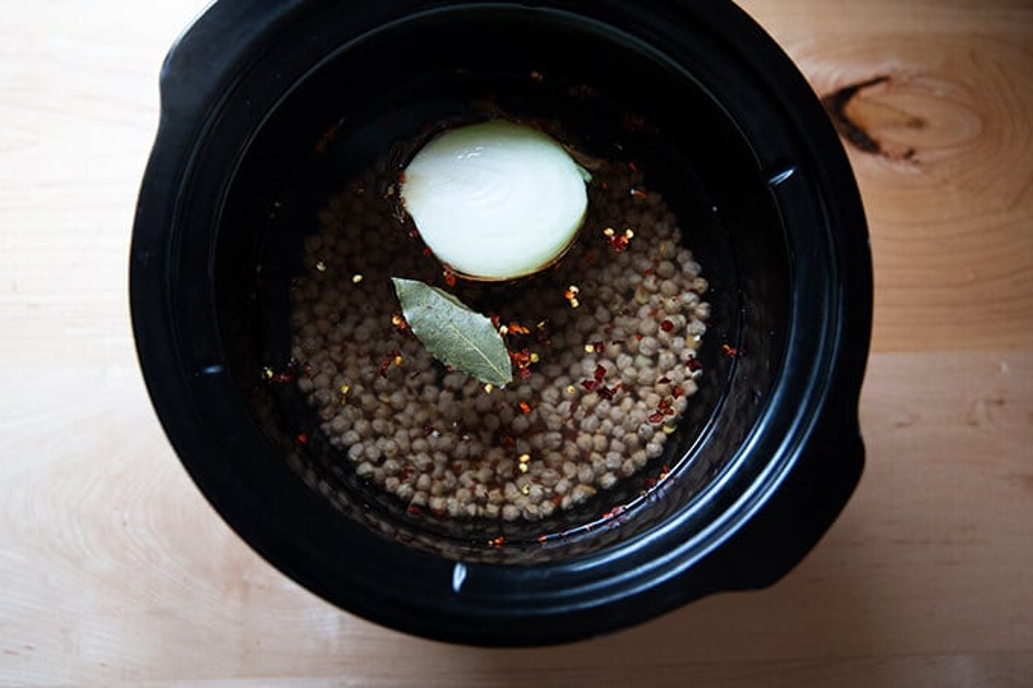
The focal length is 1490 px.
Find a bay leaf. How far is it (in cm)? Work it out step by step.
Position in the image: (454, 331)
Edges: (391, 278), (511, 380)
Size in pixels = sqrt((511 - 391)**2 + (380 - 278)**2) = 157 px
Physical size ~ 6.5 cm
Distance from the camera = focal length * physical size / size in pixels = 1490 * 6.5 / 157 = 61.7 cm
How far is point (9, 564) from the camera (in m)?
0.645
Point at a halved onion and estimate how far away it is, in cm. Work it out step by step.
Position in the image: (495, 199)
Edges: (401, 187), (585, 210)
Size in pixels = sqrt((585 - 401)**2 + (210 - 187)**2) = 185 px
Physical size ~ 7.8 cm
Distance from the camera = focal length * physical size / size in pixels = 1490 * 7.8 / 185 = 62.8 cm
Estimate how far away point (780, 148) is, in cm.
55.6
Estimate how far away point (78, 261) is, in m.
0.648
